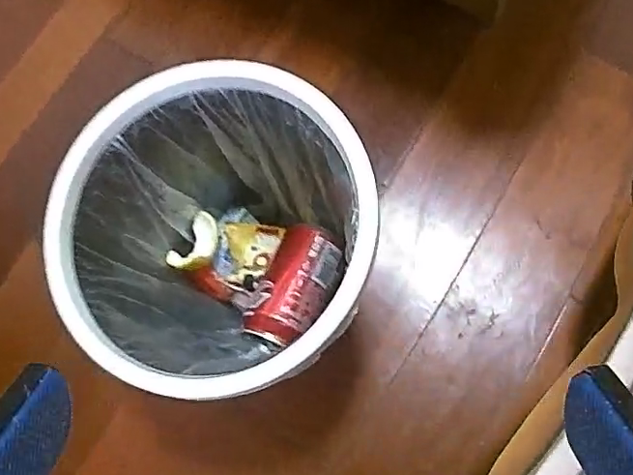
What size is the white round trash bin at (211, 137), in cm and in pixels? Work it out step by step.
Physical size ~ 24.2 cm
Edge pixels: (156, 393), (265, 66)
Apparent size = sqrt((265 - 156)**2 + (393 - 66)**2) = 345 px
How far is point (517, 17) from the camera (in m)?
0.72
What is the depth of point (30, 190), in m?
0.74
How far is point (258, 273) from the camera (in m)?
0.55
